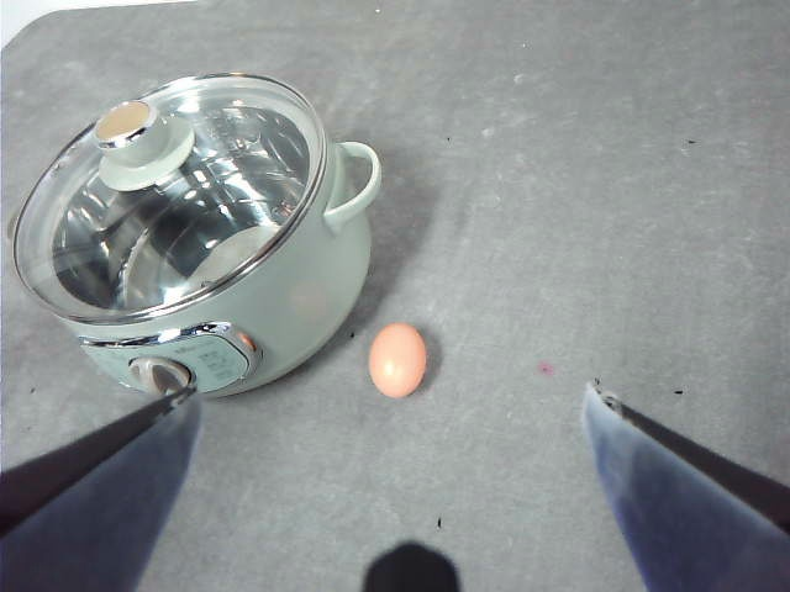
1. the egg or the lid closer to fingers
the egg
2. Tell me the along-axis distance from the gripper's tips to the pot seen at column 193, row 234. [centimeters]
37.6 centimetres
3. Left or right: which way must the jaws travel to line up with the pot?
left
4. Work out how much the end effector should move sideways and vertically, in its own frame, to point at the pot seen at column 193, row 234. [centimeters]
19.1 centimetres to the left, 6.0 centimetres down
